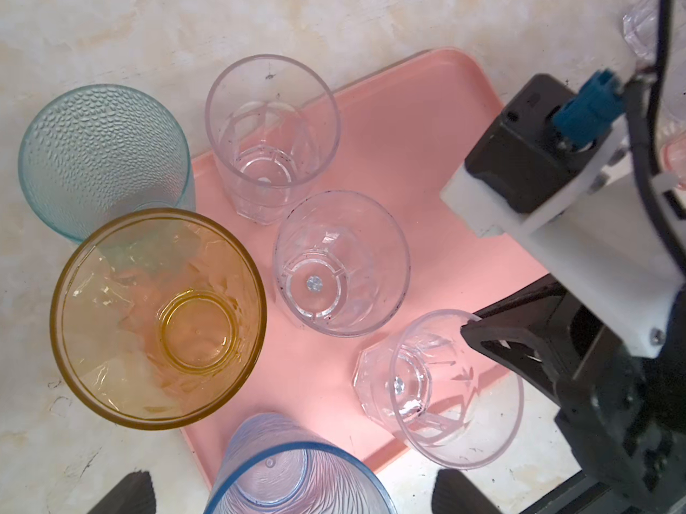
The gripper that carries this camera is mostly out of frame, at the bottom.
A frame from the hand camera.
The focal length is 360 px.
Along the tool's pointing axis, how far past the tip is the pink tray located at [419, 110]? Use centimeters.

The pink tray located at [419, 110]: 31.4 centimeters.

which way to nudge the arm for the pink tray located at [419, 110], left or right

Going by the photo, right.

